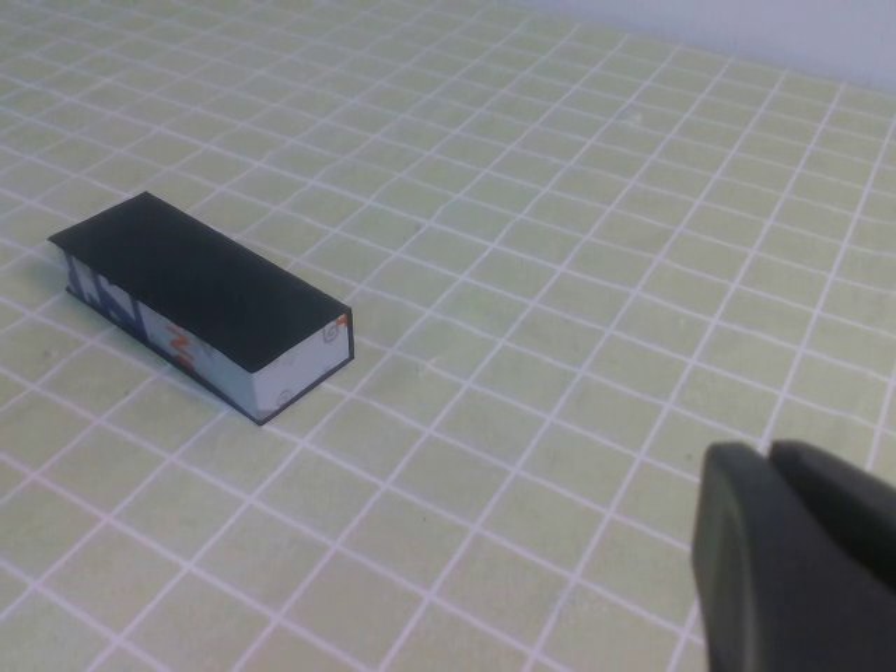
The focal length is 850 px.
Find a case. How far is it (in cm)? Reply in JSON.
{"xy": [196, 287], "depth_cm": 45.3}
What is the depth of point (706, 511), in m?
0.12
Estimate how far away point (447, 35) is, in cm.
85.7
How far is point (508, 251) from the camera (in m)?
0.57
